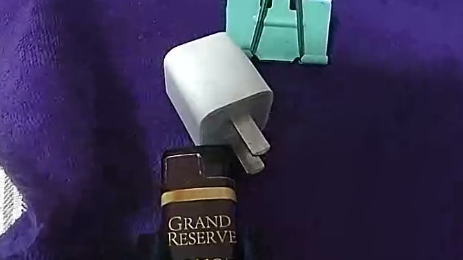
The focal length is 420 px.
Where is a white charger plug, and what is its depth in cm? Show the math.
Position in the image: (220, 98)
Edges: (191, 41), (261, 169)
Span in pixels = √((261 - 191)² + (169 - 41)²) = 146 px
Real span ≈ 4.8 cm
Depth = focal length × real span / span in pixels = 420 × 4.8 / 146 = 13.8 cm
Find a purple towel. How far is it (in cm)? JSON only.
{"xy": [439, 191], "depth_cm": 13.8}
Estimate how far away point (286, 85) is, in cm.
16.0
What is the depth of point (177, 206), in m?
0.126
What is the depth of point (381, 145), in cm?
14.7
